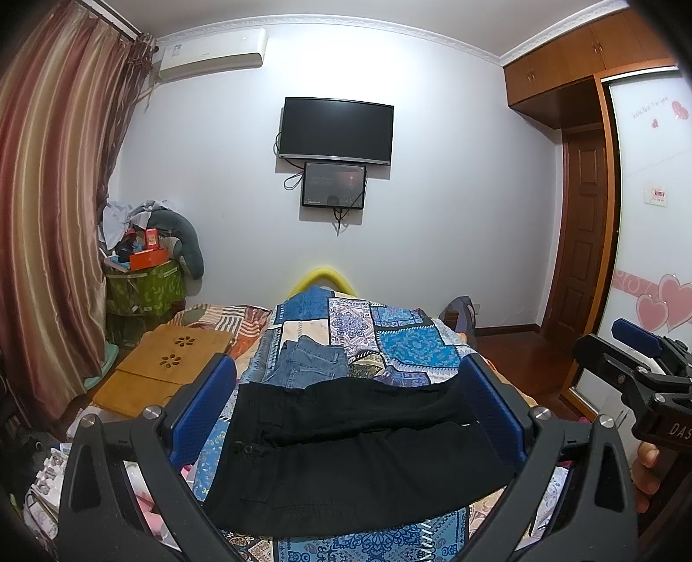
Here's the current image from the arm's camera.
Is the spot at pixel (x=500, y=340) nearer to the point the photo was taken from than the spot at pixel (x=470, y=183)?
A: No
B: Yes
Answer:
A
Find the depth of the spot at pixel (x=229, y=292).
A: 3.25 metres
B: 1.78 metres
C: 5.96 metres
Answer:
B
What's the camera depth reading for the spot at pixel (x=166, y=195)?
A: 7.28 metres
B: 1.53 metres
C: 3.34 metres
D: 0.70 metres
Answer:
B
